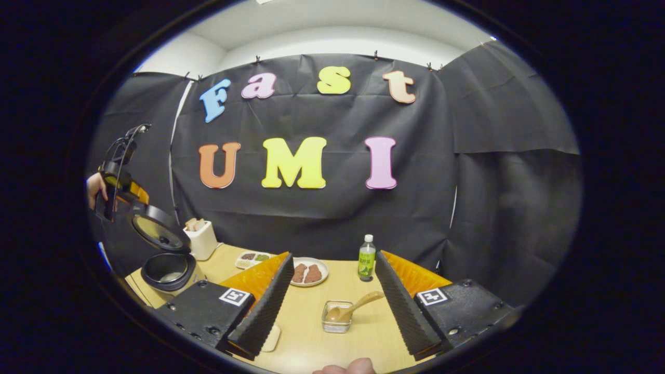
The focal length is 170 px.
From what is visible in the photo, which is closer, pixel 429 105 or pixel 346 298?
pixel 346 298

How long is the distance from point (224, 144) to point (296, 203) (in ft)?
1.994

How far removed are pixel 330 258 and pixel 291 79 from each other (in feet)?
4.089

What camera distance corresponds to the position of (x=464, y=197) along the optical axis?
0.713 metres

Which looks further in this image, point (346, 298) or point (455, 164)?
point (455, 164)

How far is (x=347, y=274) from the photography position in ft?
2.022

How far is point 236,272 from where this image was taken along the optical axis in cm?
54.3

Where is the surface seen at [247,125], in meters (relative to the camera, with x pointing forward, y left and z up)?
(0.806, 0.503, 0.429)

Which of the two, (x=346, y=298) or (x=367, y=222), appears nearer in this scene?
(x=346, y=298)

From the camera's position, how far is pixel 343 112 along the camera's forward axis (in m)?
0.829

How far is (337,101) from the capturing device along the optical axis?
0.815m

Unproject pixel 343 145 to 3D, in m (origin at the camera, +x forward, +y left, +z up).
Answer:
(0.848, -0.049, 0.274)

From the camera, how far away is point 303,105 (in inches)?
32.00

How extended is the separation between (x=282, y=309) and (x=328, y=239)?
530 mm

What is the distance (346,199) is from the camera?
2.834ft

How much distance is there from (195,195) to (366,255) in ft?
3.521

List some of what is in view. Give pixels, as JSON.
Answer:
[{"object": "small clear chopstick holder", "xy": [336, 318]}]

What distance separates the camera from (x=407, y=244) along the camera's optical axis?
85.6 cm
